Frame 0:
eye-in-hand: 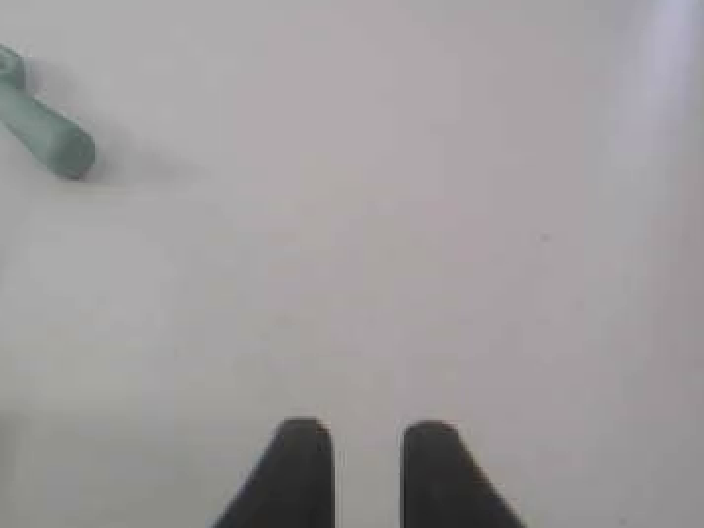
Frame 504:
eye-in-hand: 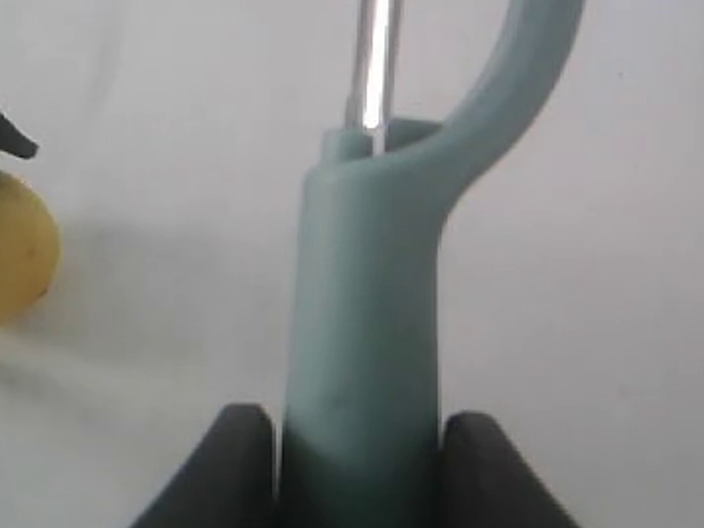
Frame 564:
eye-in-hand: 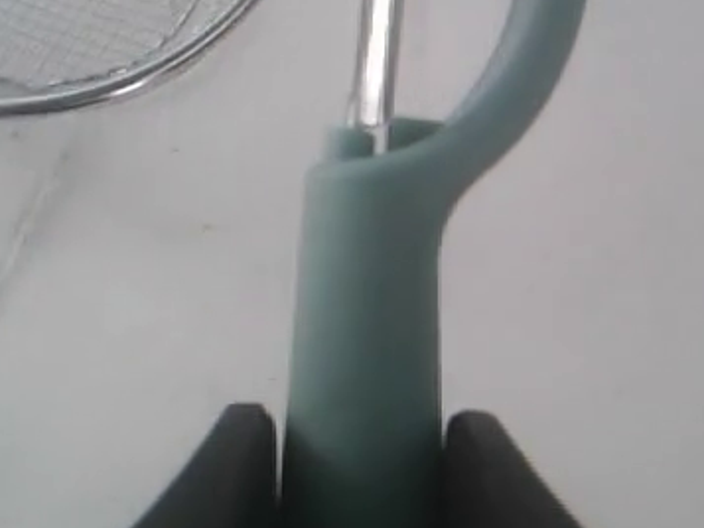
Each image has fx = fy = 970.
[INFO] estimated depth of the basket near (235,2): 12 inches.
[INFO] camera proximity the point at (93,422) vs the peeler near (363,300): The peeler near (363,300).
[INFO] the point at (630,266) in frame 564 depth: 13 inches.
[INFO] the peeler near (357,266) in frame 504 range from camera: 4 inches.
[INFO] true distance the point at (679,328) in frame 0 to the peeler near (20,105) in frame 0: 13 inches.
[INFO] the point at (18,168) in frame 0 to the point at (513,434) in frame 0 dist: 10 inches.
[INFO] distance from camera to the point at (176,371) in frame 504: 15 inches.
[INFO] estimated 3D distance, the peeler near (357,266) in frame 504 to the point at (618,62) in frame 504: 15 inches.
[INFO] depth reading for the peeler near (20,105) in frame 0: 19 inches.
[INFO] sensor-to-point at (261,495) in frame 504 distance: 4 inches.
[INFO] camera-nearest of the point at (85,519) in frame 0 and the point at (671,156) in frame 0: The point at (85,519) in frame 0.
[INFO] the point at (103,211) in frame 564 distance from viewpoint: 14 inches.
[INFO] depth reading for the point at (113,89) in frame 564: 12 inches.
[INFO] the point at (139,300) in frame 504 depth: 15 inches.
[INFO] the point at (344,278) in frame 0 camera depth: 16 inches.
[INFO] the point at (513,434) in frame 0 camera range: 13 inches.
